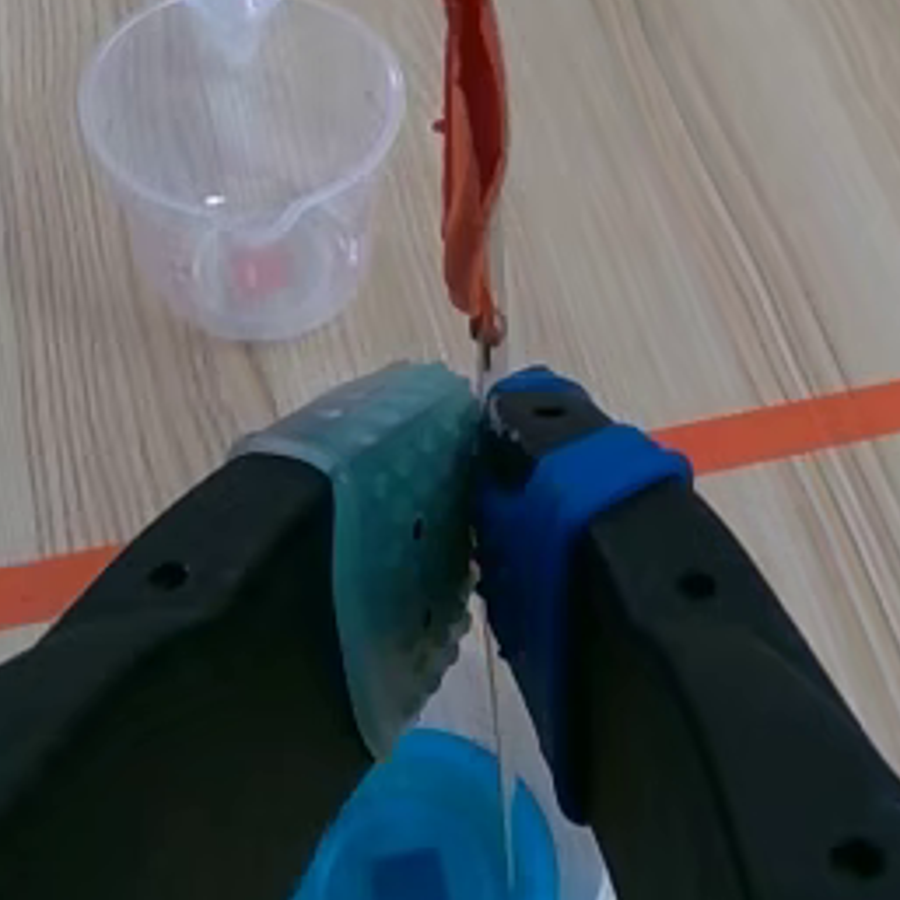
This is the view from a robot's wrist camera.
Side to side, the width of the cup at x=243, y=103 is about 10.4 cm.
